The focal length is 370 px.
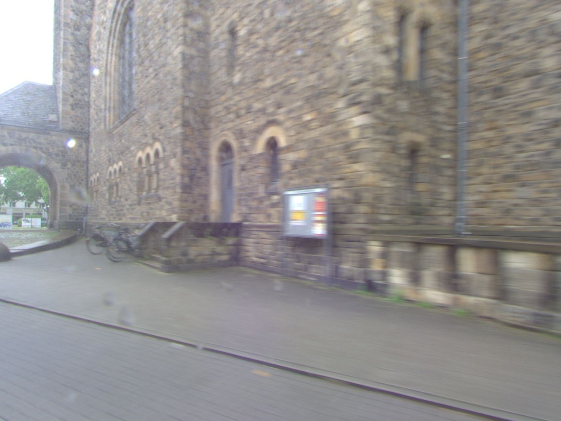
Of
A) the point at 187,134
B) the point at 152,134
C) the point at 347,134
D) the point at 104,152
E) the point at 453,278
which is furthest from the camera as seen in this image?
the point at 104,152

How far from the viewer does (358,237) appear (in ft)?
23.3

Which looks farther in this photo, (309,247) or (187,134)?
(187,134)

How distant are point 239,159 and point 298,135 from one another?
2687 millimetres

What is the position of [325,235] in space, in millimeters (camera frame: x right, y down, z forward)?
(873, 483, 7381)

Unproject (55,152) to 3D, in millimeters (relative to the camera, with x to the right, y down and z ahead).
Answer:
(-14670, -3631, 23151)

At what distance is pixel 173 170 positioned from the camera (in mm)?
12152

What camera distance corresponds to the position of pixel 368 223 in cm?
708

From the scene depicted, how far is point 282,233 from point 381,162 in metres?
2.82

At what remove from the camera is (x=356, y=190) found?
7265 mm

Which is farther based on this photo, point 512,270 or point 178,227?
point 178,227

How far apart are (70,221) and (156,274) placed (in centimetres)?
1833

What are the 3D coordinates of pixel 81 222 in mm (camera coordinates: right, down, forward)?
(-13424, 790, 23966)

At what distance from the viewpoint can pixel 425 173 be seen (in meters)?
8.31

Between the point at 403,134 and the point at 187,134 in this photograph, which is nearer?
the point at 403,134

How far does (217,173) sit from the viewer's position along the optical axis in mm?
12165

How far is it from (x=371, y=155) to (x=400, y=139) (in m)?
1.03

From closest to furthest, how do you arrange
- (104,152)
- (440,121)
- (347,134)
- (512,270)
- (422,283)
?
(512,270) < (422,283) < (347,134) < (440,121) < (104,152)

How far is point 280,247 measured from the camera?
8.94 metres

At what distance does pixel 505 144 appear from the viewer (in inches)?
324

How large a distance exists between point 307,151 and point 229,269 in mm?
3739

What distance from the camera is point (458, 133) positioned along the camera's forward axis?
9037 mm

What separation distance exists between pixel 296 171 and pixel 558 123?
5176mm
